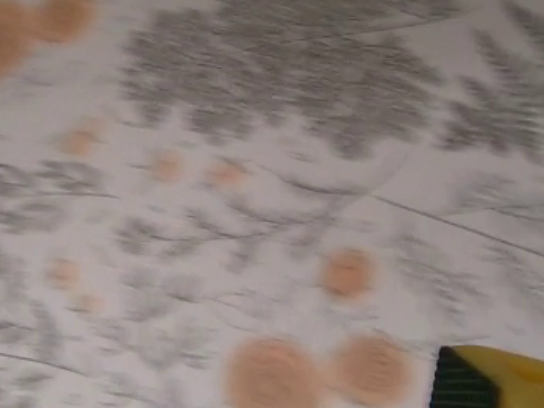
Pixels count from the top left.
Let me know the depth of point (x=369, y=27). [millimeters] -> about 270 mm
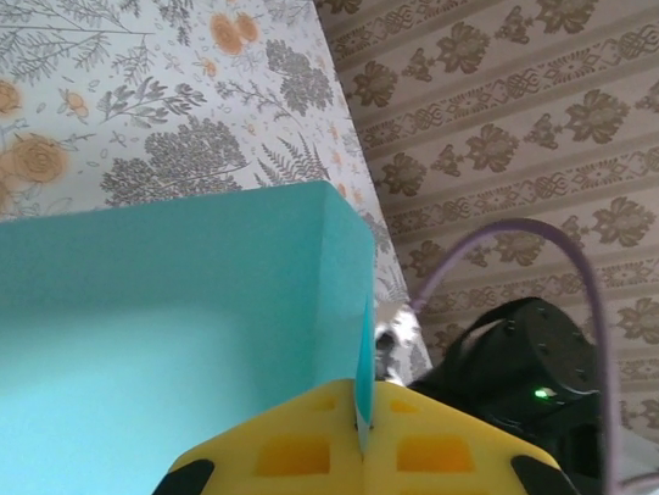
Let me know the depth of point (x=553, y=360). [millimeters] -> about 250 mm
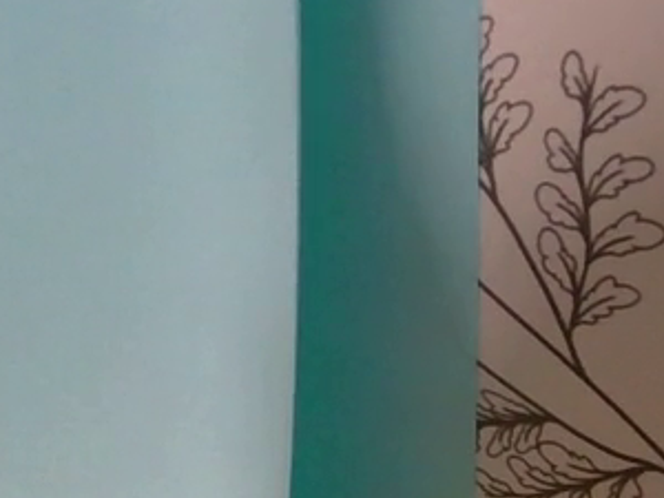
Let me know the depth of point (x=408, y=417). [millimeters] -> about 88 mm
